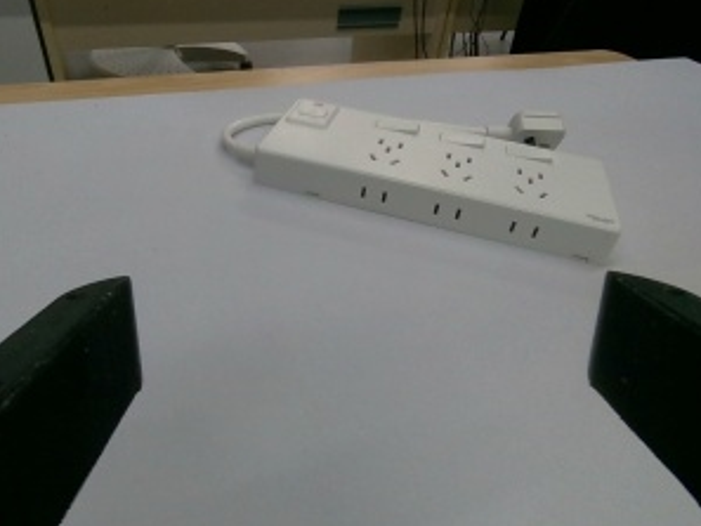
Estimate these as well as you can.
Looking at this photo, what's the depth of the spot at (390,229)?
30.4 cm

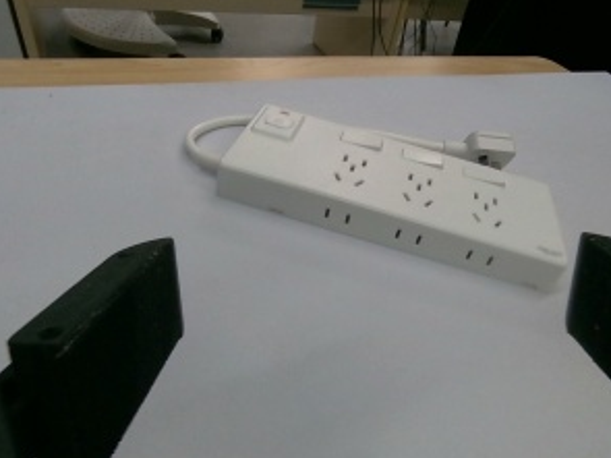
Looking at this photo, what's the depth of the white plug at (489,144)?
32.6 cm

